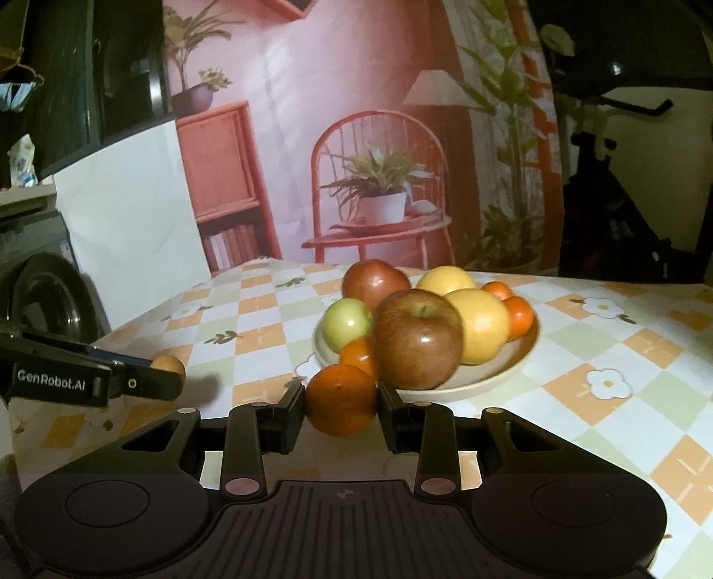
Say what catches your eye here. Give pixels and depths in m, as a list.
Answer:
- green apple [346,323]: 0.271 m
- printed backdrop [379,134]: 0.844 m
- counter [624,356]: 0.206 m
- bowl [490,379]: 0.192 m
- big red apple [417,339]: 0.185 m

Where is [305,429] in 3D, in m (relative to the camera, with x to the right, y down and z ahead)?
(-0.025, 0.081, 0.220)

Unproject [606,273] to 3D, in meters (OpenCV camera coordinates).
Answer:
(0.997, -0.145, 0.953)

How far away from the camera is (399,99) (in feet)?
2.654

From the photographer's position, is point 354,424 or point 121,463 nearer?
point 121,463

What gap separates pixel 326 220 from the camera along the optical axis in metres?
0.919

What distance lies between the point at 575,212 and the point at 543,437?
4.445 ft

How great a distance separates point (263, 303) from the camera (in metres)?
0.461

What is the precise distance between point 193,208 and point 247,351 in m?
0.663

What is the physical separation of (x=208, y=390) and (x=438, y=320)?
210mm

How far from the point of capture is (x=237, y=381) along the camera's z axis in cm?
28.9

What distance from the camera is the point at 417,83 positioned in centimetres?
79.5

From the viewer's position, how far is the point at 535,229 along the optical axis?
104.0cm

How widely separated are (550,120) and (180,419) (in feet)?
4.408

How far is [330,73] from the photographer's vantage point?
0.749 m

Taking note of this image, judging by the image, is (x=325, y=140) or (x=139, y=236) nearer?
(x=325, y=140)

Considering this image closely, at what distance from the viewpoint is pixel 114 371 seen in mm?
141

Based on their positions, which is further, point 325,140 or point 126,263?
point 126,263
